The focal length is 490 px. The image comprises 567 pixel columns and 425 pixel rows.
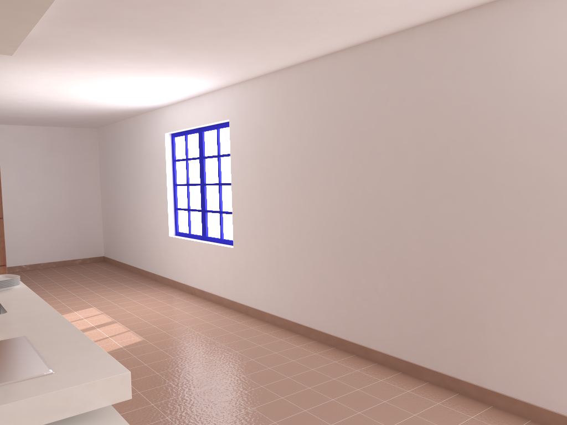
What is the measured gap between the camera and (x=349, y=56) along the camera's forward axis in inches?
154

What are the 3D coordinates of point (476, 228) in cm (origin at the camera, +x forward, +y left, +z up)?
(313, -123, -10)

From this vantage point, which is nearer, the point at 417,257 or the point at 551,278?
the point at 551,278

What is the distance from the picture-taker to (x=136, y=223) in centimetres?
786

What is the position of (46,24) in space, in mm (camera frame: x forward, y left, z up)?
(3144, 1519, 1207)

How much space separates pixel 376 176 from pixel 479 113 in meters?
0.93

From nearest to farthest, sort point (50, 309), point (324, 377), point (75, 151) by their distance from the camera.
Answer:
point (50, 309) → point (324, 377) → point (75, 151)

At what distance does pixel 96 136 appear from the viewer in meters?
9.14

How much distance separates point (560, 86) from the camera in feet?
8.79

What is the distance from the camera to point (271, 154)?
4.85 meters

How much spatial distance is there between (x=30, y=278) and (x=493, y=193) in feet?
23.6

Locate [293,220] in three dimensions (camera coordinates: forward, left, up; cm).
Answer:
(463, -9, -8)

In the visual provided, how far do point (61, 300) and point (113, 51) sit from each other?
146 inches

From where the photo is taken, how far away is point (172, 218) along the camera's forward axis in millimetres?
6907

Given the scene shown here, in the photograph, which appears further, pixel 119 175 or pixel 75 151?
pixel 75 151

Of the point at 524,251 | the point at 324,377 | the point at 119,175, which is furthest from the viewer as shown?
the point at 119,175

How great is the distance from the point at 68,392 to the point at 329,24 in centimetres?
270

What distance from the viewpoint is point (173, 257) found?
268 inches

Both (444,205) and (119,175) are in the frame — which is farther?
(119,175)

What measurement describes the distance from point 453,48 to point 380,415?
7.77 ft

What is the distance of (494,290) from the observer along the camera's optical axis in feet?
10.0

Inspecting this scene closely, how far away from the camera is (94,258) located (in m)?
9.19

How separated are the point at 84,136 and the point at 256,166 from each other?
17.3 feet
